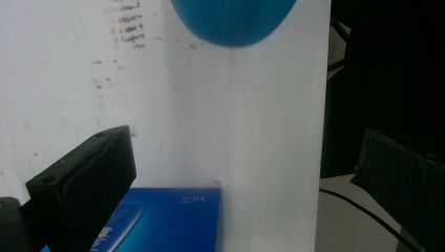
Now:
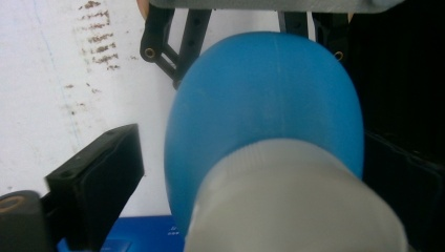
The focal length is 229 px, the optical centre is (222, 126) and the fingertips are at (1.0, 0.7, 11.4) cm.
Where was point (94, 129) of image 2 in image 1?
[118, 103]
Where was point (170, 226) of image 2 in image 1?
[182, 196]
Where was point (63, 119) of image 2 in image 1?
[90, 92]
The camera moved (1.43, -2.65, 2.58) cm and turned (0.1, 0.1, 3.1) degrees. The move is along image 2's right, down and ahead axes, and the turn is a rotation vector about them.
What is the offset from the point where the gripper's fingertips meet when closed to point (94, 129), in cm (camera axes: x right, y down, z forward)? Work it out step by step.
Match in image 1: (118, 103)
Lens distortion: small
Corrected for the turn = (118, 103) rotated by (-0.1, -0.1, -3.1) degrees = (116, 109)
Disparity in x = 116 - 94 = 22 px
Pixels from centre = 116 - 222 = -106 px
Depth = (focal length * move right - pixels from centre * move ahead) / disparity = (229 * 1.43 - (-106) * 2.58) / 22 = (327.47 - (-273.48)) / 22 = 600.95 / 22 = 27.3 cm
Right of the camera = (x - centre x) * depth / focal length = (94 - 222) * 27.3 / 229 = -15.3 cm
Down from the camera = (y - centre y) * depth / focal length = (129 - 126) * 27.3 / 229 = 0.4 cm
Offset = (right, down, depth) - fingertips = (-15.3, 0.4, 27.3) - (1.0, 0.7, 11.4) = (-16.3, -0.3, 15.9) cm
If I closed now, would that point be between the fingertips? no
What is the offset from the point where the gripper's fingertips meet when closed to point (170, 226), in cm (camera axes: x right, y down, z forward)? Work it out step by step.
Match in image 1: (182, 196)
Lens distortion: small
Corrected for the turn = (182, 196) rotated by (-0.1, -0.1, -3.1) degrees = (185, 199)
Disparity in y = 199 - 226 = -27 px
Pixels from centre = 199 - 126 = 73 px
Depth = (focal length * move down - pixels from centre * move ahead) / disparity = (229 * (-2.65) - 73 * 2.58) / (-27) = (-606.85 - 188.34) / (-27) = -795.19 / (-27) = 29.5 cm
Right of the camera: about -6.8 cm
Down from the camera: about 13.0 cm
Offset = (right, down, depth) - fingertips = (-6.8, 13.0, 29.5) - (1.0, 0.7, 11.4) = (-7.8, 12.3, 18.1) cm
If I closed now, would that point be between the fingertips? no
